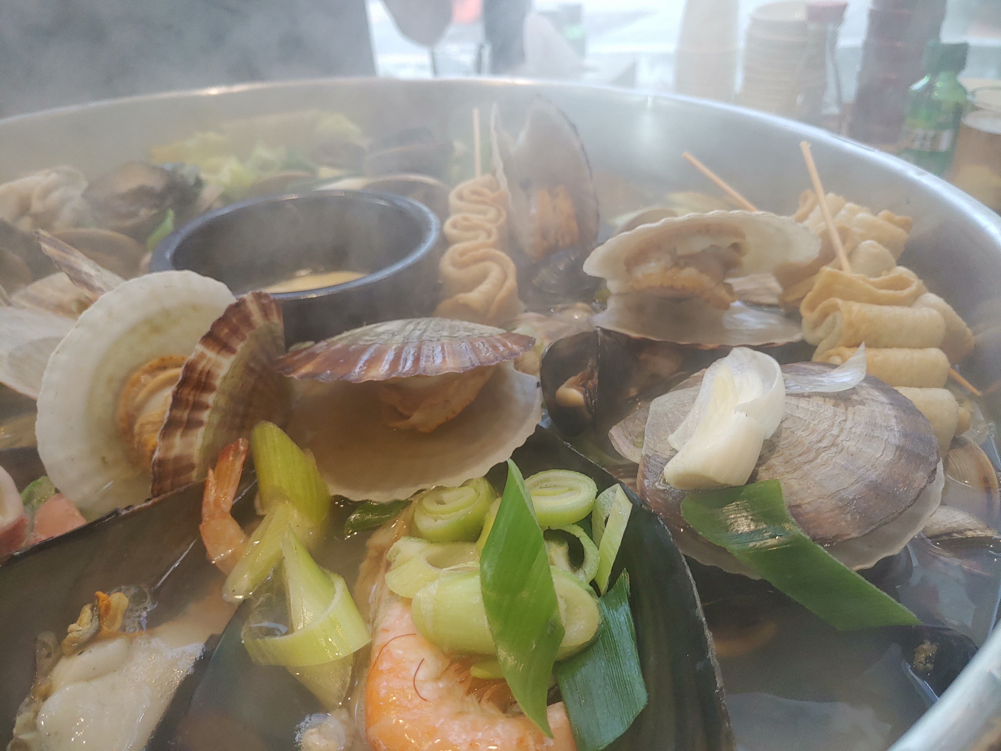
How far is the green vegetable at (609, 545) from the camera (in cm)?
20.2
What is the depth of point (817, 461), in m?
0.216
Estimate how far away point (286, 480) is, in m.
0.225
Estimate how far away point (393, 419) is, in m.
0.233
